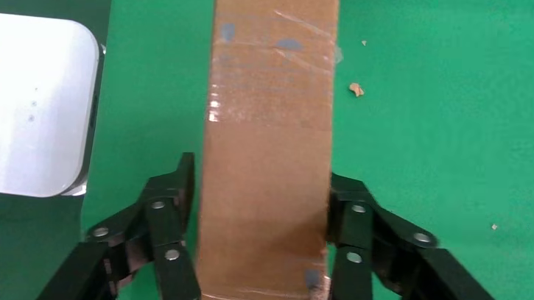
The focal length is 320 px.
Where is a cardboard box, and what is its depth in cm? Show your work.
Position in the image: (267, 134)
Edges: (205, 137), (331, 144)
Apparent size = sqrt((331 - 205)^2 + (144 - 137)^2) = 126 px
Actual size: about 4.9 cm
Depth = focal length * actual size / apparent size = 320 * 4.9 / 126 = 12.4 cm
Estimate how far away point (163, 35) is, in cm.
31.9
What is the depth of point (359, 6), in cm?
32.5
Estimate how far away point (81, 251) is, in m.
0.093
